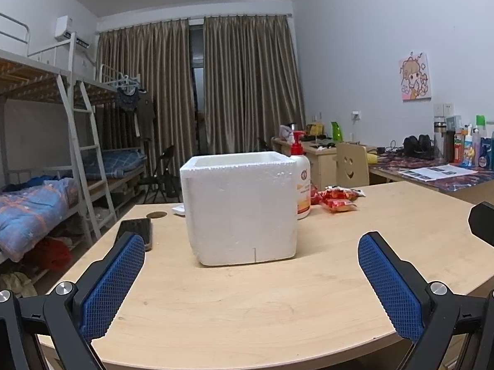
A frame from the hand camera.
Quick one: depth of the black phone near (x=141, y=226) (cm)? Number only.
52.5
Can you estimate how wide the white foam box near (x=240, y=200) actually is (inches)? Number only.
6.5
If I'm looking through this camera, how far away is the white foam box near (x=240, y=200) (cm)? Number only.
37.2
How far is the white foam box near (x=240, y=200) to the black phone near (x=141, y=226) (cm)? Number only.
29.2
